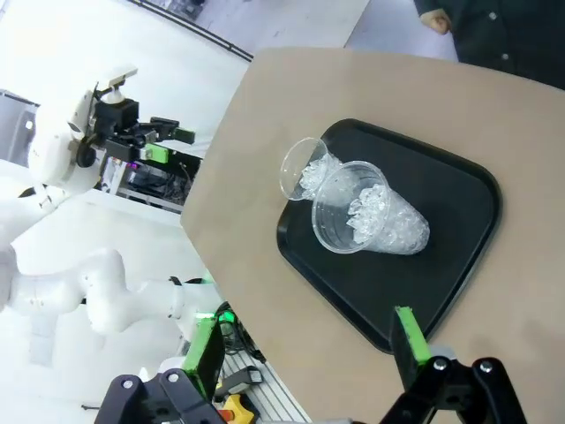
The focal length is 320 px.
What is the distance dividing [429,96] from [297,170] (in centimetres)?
23.4

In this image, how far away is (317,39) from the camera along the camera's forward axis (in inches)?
87.63

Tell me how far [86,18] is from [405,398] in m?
2.444

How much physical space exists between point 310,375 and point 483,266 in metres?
0.307

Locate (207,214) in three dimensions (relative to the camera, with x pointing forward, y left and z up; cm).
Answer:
(81.7, 20.0, 1.8)

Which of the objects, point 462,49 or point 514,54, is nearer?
point 514,54

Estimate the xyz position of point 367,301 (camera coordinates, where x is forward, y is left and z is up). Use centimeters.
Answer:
(41.9, -11.8, -11.2)

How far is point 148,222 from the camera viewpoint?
1746 millimetres

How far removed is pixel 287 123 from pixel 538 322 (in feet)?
1.918

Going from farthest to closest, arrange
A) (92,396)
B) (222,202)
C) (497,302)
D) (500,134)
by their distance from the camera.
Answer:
(92,396), (222,202), (500,134), (497,302)

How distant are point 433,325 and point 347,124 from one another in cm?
34.9

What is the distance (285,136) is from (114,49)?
6.126ft

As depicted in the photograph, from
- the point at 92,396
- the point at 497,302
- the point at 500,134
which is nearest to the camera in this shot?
the point at 497,302

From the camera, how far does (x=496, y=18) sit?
1.157 feet

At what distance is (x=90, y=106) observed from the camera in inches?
17.04

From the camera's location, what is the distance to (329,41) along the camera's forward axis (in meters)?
2.105

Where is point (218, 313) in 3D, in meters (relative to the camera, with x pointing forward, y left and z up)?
(0.839, 0.178, -0.255)

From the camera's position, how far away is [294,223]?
0.567 m

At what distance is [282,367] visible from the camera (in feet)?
1.656

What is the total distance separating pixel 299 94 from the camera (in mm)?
651

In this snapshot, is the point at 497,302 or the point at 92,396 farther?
the point at 92,396

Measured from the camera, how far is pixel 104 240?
1632mm

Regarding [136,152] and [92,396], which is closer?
[136,152]
